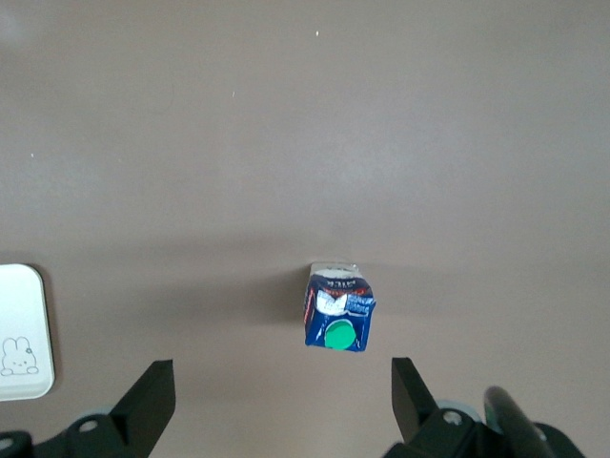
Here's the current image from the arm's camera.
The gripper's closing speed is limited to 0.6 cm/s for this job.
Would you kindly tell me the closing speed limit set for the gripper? The closing speed limit is 0.6 cm/s.
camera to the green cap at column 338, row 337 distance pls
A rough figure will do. roughly 40 cm
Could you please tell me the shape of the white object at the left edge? The part in view looks like a rectangle with rounded corners.
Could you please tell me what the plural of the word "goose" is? Geese
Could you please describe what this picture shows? A small blue carton with a green circle on it sits on a plain greyish surface between two dark gripper fingers, with part of a white object bearing a bunny drawing at the left edge.
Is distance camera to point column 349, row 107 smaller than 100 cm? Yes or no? yes
